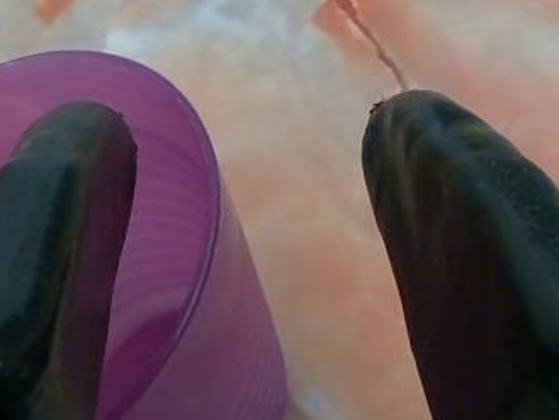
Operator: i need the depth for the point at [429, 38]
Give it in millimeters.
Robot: 205 mm
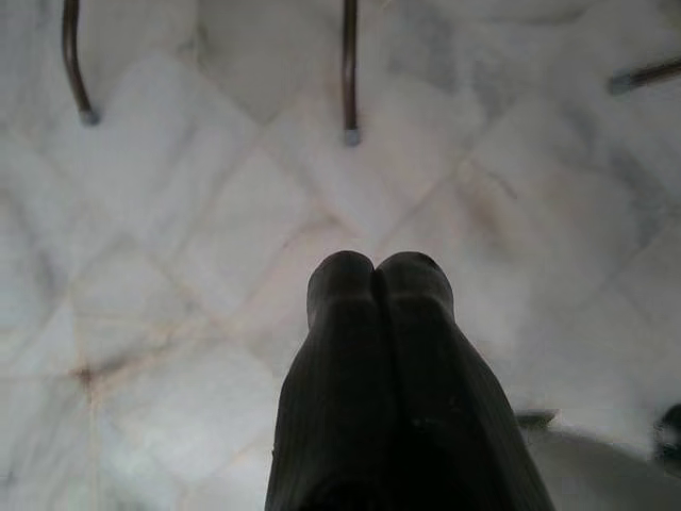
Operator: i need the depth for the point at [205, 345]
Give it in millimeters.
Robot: 667 mm
